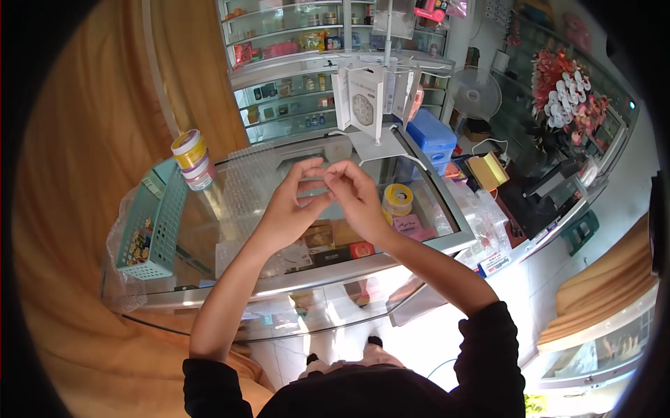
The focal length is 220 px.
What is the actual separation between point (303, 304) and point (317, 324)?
169 mm

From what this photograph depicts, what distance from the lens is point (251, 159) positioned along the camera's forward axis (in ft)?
1.60

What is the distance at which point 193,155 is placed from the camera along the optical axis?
375 millimetres

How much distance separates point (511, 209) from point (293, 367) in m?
1.44

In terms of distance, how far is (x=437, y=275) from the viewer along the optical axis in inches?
10.61

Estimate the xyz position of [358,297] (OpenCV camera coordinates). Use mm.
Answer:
(112, 418, 1196)

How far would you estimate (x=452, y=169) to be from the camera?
2.247 ft

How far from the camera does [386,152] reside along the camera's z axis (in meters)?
0.43

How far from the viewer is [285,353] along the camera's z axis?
1.15 m

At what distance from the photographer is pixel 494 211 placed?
599 mm

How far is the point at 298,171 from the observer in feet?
0.88

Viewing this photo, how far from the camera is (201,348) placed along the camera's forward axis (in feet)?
0.71

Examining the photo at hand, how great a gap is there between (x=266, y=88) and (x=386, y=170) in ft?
4.27

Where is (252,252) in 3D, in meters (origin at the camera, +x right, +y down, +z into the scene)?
(-0.100, 0.031, 0.231)

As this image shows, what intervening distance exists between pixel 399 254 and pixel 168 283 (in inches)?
28.72

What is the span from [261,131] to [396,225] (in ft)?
5.99

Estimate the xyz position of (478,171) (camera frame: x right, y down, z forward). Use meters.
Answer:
(0.550, -0.215, 0.700)
